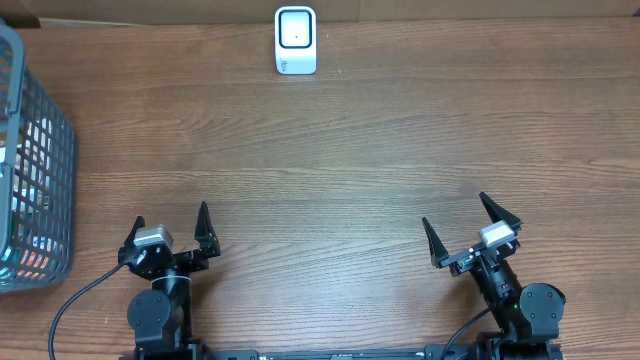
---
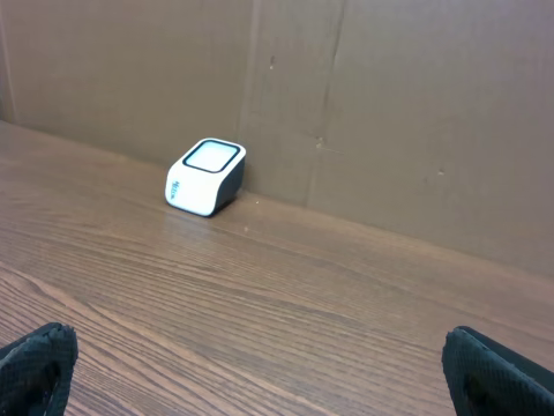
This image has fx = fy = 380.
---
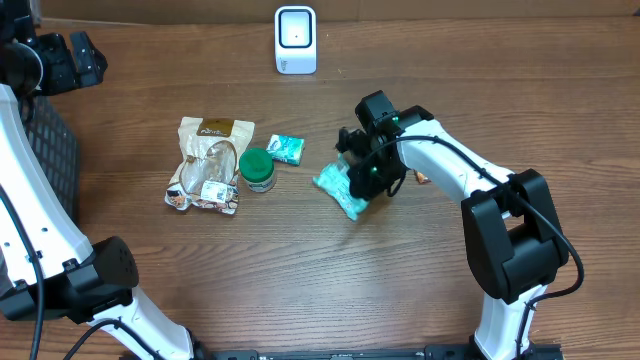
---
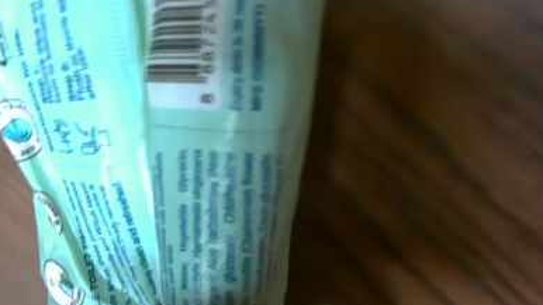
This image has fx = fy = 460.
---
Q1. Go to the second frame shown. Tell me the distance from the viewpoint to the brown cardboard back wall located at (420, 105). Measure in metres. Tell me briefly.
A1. 0.548 metres from the camera.

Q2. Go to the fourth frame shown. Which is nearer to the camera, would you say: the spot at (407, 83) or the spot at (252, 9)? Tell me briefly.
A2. Closer: the spot at (252, 9)

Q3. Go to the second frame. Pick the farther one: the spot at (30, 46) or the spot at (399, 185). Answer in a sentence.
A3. My answer is the spot at (30, 46).

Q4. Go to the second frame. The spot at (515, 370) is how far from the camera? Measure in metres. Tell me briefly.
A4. Maybe 0.073 metres.

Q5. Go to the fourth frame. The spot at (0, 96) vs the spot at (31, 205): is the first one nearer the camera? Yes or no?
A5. Yes

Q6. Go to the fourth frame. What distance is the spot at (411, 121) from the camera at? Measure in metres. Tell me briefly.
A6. Approximately 0.102 metres.

